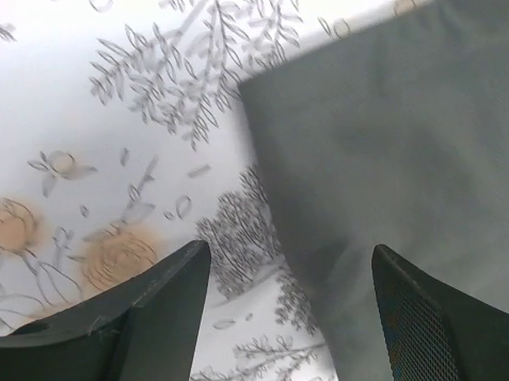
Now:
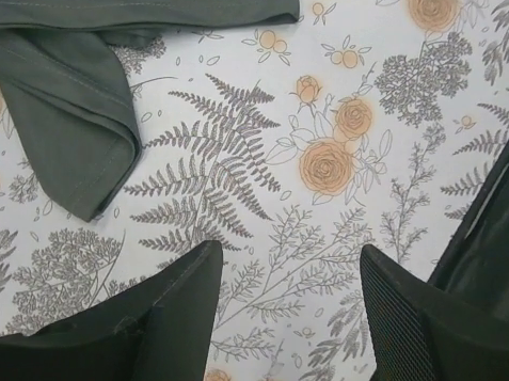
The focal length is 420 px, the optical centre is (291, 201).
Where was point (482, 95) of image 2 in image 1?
out of view
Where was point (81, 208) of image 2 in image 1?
out of view
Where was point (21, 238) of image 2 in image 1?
out of view
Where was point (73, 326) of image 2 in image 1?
on the gripper
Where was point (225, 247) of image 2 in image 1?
out of view
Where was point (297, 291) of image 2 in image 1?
out of view
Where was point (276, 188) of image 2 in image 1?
out of view
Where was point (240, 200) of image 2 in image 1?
out of view
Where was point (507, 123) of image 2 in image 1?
out of view
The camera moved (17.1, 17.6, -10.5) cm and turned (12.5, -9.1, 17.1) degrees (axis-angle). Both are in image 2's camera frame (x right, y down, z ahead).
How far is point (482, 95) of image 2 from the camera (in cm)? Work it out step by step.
Same point in image 1: out of view, so can't triangulate
Depth ≈ 32.1 cm
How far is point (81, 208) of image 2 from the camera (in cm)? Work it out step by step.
Same point in image 1: out of view, so can't triangulate
Depth ≈ 27.6 cm
